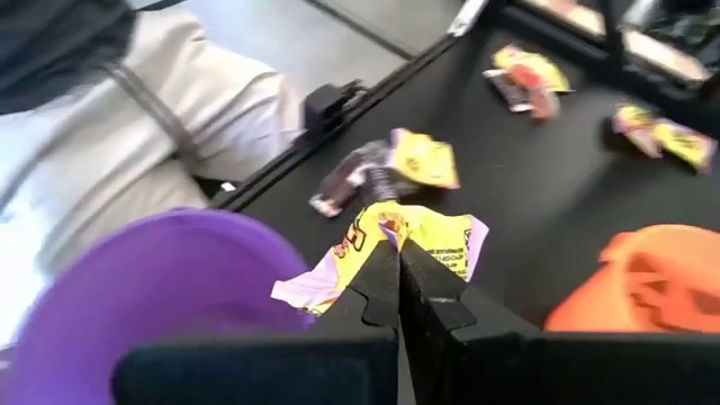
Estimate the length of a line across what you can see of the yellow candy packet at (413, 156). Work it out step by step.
Actual size ~ 7.3 cm
Opposite edges: (391, 150), (454, 167)
Size in pixels = sqrt((454 - 391)**2 + (167 - 150)**2) = 65 px
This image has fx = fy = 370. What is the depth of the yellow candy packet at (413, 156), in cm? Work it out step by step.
Distance from the camera = focal length * actual size / size in pixels = 370 * 7.3 / 65 = 41.6 cm
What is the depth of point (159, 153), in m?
0.536
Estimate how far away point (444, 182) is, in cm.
38.8
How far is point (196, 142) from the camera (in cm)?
58.7
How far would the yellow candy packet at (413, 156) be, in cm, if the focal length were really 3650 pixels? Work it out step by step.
Distance from the camera = focal length * actual size / size in pixels = 3650 * 7.3 / 65 = 409.9 cm
